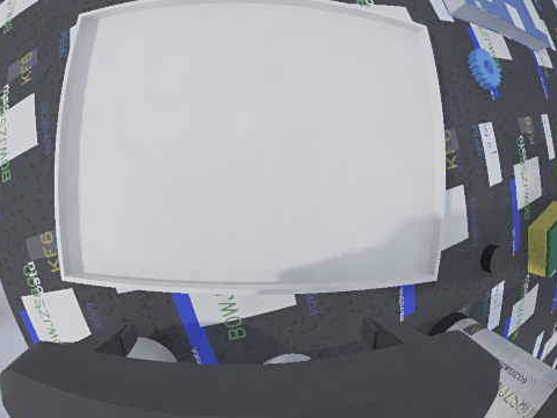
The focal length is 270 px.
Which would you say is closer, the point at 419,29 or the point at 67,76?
the point at 67,76

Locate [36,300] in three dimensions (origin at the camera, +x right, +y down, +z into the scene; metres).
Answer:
(-0.194, 0.076, 0.143)

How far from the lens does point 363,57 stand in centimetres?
16.3

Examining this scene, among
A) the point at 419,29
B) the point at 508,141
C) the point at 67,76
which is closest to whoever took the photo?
the point at 67,76

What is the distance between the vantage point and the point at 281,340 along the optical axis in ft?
0.57

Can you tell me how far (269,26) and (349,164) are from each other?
0.355 ft

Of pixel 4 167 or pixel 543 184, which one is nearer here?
pixel 4 167

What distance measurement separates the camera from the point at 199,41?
14.6 centimetres

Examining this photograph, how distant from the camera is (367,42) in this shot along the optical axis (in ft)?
0.53

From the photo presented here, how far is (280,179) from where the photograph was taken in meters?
0.16

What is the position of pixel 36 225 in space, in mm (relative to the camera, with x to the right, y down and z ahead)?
(-180, 13, 140)

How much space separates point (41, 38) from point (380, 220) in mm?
309

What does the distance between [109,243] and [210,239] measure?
6.9 centimetres

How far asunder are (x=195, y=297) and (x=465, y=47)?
1.048 feet

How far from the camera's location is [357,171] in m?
0.17

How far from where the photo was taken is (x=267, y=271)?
0.16m

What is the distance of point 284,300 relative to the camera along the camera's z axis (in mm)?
170
